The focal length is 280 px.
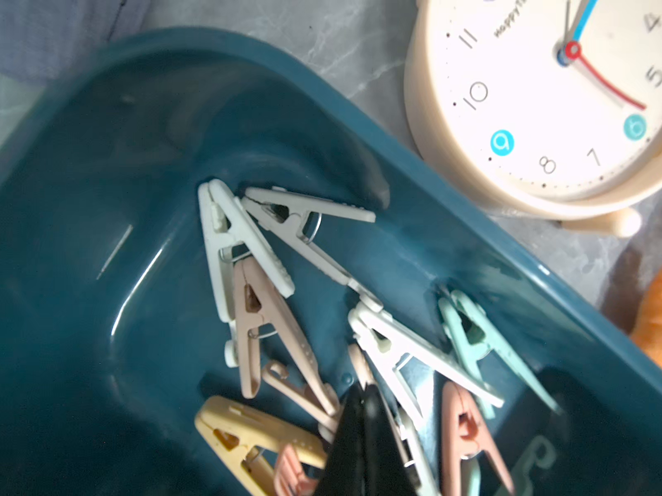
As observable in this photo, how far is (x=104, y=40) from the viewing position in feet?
0.375

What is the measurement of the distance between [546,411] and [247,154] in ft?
0.596

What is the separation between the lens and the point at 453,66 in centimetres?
10.0

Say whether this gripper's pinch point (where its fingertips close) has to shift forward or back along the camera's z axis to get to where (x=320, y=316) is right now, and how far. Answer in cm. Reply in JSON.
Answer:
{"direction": "forward", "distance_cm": 3.7}

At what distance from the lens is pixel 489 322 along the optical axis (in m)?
0.121

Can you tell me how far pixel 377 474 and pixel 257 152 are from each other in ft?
0.356

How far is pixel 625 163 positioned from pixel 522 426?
0.122m

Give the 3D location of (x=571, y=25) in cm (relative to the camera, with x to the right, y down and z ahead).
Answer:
(9.3, -8.1, 9.7)

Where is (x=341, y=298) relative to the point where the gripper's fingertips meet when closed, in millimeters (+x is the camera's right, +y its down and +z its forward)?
(-4, -27, 36)

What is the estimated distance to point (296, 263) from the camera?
13.1cm

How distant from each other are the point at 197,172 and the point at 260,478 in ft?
0.408

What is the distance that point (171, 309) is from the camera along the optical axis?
0.133 m

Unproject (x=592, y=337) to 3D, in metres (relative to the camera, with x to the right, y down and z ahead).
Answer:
(0.074, 0.024, 0.072)

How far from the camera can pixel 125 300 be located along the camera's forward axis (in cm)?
13.0

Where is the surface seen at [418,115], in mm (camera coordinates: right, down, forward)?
(36, -51, 111)

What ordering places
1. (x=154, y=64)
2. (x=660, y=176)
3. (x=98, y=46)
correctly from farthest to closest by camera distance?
1. (x=98, y=46)
2. (x=660, y=176)
3. (x=154, y=64)

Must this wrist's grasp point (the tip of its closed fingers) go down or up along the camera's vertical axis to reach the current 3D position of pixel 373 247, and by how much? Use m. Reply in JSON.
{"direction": "up", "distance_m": 0.049}

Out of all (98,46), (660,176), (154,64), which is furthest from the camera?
(98,46)

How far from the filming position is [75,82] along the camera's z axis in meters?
0.069

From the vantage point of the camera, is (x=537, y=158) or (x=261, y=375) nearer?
(x=537, y=158)

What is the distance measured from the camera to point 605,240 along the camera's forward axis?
12.9 centimetres

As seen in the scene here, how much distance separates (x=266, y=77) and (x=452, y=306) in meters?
0.112

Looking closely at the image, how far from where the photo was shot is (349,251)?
0.130m

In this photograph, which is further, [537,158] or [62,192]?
[537,158]

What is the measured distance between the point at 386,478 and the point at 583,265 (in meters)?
0.140

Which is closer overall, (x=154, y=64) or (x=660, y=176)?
(x=154, y=64)

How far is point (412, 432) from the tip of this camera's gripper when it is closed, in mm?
50
